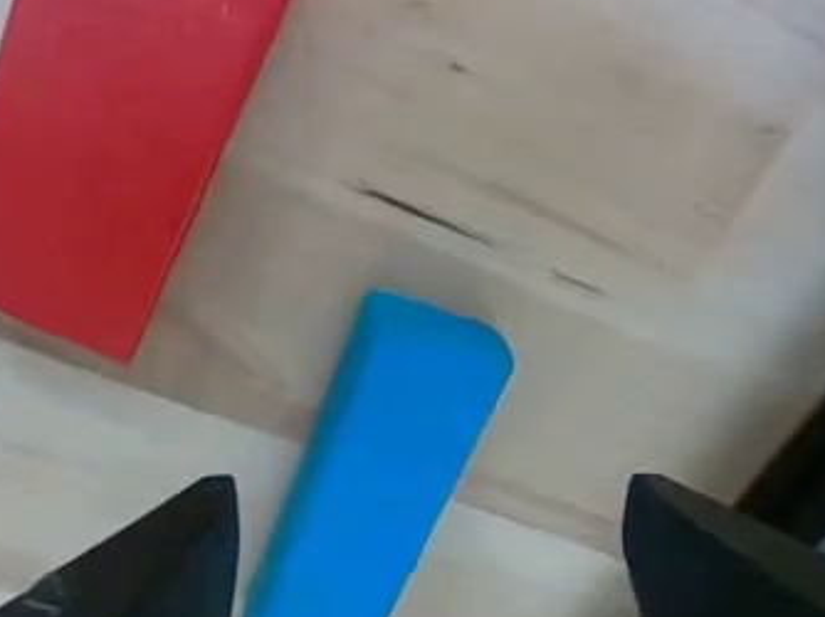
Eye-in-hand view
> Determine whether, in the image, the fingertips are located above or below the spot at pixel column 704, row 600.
above
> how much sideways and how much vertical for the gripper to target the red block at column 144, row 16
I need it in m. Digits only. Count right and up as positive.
-0.038, +0.063
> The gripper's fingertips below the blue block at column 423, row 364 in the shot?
yes
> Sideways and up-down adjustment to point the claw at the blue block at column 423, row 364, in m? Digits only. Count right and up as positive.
-0.003, +0.016
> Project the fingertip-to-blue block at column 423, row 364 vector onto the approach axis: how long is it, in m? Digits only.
0.018
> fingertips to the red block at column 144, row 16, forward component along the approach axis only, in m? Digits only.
0.008
